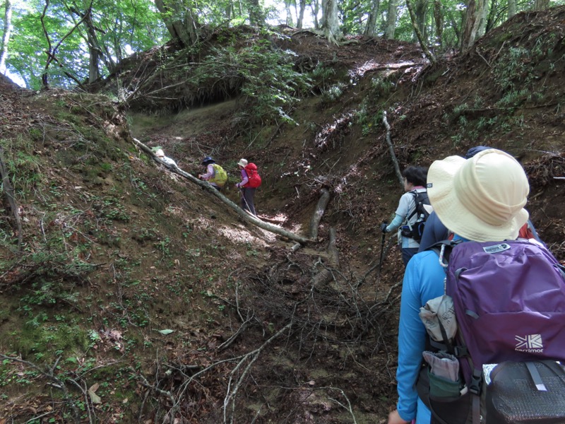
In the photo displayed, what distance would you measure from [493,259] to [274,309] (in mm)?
3983

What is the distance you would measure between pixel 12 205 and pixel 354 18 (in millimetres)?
28090

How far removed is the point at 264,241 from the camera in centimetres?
738

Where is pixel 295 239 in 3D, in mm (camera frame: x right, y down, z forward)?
(349, 745, 8070)

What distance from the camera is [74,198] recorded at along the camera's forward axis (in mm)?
4609

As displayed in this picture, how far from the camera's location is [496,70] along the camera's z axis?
760 centimetres

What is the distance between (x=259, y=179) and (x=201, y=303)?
5164 mm

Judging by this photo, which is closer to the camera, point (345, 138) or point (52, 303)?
point (52, 303)

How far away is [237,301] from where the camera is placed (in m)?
4.86

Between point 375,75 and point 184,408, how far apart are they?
11.8 m

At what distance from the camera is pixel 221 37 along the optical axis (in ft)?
30.4

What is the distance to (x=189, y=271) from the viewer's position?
5.06 meters

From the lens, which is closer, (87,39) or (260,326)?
(260,326)

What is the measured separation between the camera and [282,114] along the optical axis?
8695 mm

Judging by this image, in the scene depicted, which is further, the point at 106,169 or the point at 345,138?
the point at 345,138

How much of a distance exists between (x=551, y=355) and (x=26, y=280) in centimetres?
439

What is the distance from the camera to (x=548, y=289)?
1182mm

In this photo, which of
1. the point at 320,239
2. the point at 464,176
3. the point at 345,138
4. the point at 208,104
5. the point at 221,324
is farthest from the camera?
the point at 208,104

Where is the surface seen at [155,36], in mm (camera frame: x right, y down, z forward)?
(-7453, -10318, 17766)

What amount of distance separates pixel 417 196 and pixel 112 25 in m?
18.6

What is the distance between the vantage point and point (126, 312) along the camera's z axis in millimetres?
3809

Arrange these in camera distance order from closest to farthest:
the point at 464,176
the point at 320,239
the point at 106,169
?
1. the point at 464,176
2. the point at 106,169
3. the point at 320,239

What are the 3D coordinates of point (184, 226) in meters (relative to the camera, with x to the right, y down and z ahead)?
(-1.90, 0.28, 5.87)
